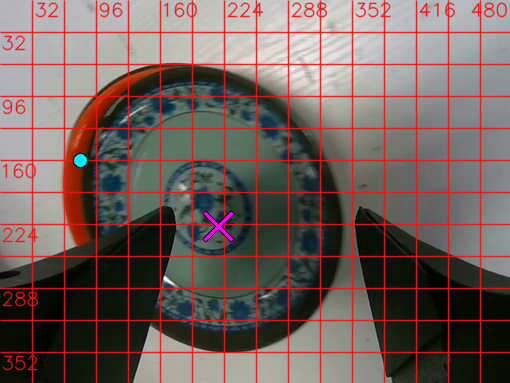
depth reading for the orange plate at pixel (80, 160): 19.4 centimeters
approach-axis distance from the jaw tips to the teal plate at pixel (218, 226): 1.8 centimeters
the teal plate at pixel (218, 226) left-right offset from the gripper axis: left by 2.8 centimeters
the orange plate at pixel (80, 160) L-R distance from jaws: left by 10.7 centimeters
